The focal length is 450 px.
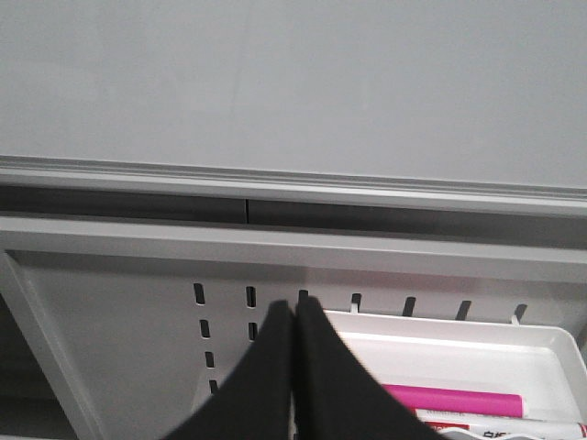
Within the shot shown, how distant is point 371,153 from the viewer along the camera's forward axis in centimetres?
25.6

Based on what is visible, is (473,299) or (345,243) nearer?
(345,243)

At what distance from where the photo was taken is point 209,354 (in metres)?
0.396

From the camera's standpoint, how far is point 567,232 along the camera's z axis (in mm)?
289

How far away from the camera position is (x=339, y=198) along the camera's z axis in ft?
0.888

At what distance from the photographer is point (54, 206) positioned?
1.002 ft

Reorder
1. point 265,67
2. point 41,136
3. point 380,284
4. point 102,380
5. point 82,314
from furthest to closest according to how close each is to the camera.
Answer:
1. point 102,380
2. point 82,314
3. point 380,284
4. point 41,136
5. point 265,67

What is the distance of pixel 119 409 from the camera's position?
0.457m

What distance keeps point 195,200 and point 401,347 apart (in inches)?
7.46

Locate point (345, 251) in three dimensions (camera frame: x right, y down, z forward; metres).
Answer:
(0.032, 0.028, 0.302)

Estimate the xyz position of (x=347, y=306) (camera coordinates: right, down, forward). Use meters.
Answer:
(0.039, 0.075, 0.349)

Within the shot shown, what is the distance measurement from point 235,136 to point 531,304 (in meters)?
0.250

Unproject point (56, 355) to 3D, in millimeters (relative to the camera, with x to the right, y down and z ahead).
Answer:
(-208, 125, 391)

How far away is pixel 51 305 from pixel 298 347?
33.8 cm

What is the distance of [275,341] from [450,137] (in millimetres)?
191

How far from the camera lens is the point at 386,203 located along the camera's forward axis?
270 millimetres

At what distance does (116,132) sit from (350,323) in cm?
21.6

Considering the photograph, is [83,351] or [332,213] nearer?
[332,213]

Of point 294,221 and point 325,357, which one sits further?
point 294,221

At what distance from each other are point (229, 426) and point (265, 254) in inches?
9.55

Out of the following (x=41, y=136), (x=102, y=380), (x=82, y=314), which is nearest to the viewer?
(x=41, y=136)

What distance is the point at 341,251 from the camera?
11.90 inches

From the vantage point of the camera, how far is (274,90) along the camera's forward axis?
0.776 ft
